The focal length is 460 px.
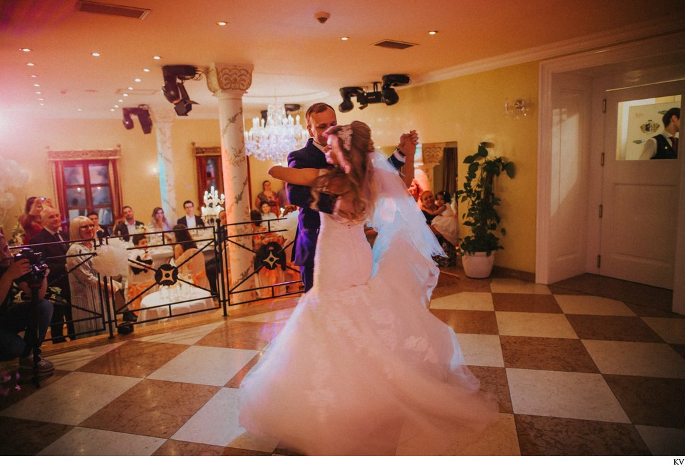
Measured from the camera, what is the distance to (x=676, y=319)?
169 inches

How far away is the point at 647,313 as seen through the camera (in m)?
4.48

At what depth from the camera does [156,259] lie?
7.88 m

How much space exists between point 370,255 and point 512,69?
4489 mm

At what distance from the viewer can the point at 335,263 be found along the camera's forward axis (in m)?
2.51

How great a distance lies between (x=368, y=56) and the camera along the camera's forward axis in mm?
5895

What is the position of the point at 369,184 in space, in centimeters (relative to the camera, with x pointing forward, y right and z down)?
(244, 14, -26)

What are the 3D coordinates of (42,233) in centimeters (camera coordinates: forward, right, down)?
(471, -309, 0)

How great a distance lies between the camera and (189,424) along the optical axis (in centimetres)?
274

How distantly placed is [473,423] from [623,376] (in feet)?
4.54

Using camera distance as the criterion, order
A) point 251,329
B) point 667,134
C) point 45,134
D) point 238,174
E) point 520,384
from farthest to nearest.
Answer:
point 45,134 → point 238,174 → point 667,134 → point 251,329 → point 520,384

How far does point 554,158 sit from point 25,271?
548cm

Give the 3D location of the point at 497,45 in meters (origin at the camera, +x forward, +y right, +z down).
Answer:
(5.33, 1.80, -2.20)

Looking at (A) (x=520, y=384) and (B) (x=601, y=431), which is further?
(A) (x=520, y=384)

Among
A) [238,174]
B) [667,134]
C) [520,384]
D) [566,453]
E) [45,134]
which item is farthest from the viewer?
[45,134]

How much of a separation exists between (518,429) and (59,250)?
4.50 m

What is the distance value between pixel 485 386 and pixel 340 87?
6.59m

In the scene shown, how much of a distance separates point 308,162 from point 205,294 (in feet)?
11.4

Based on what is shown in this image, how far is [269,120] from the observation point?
8.47 meters

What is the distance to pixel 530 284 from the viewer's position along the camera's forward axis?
230 inches

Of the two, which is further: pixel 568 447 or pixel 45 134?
pixel 45 134

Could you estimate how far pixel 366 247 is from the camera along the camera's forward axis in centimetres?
261

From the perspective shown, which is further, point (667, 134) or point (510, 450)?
point (667, 134)
